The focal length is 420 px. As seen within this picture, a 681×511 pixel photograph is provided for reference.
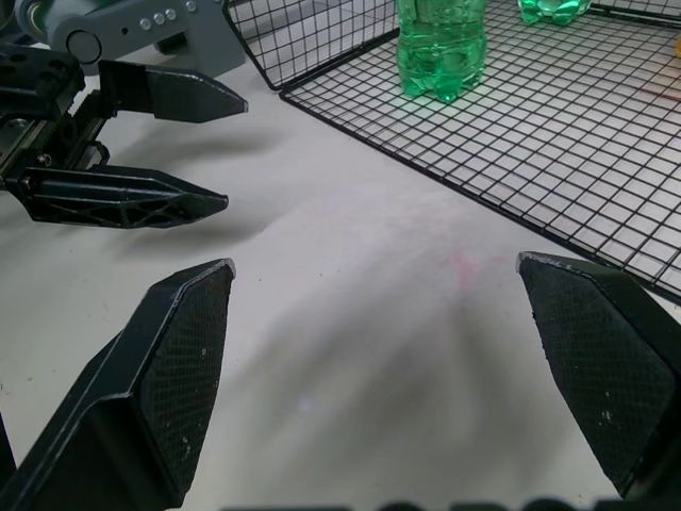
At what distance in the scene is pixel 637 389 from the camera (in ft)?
0.209

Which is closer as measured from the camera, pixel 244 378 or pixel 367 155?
pixel 244 378

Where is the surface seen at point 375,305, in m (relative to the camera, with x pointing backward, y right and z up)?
(-0.184, 0.017, -0.022)

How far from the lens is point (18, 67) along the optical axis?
0.174 m

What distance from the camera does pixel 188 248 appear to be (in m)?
0.222

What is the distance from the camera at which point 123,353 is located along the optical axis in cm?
6.3

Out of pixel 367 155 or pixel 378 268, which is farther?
pixel 367 155

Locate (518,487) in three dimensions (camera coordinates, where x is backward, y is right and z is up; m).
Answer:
(-0.128, 0.057, -0.072)

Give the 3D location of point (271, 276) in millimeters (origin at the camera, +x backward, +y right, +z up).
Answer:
(-202, -30, -11)

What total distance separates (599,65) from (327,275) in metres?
0.253

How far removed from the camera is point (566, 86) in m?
0.279

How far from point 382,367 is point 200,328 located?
0.098 metres

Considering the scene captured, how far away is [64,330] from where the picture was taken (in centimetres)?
19.8

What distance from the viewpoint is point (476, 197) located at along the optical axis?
0.222 metres

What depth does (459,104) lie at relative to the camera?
0.287 meters

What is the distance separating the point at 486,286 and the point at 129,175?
0.506 feet

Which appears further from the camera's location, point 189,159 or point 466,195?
point 189,159

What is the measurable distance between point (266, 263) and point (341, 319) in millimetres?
51

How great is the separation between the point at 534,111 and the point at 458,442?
218mm

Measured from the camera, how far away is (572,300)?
0.081 metres

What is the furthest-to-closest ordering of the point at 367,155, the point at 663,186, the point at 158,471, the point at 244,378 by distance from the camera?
the point at 367,155, the point at 663,186, the point at 244,378, the point at 158,471

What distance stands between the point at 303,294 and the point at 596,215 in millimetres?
145

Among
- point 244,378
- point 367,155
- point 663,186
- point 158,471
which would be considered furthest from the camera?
point 367,155
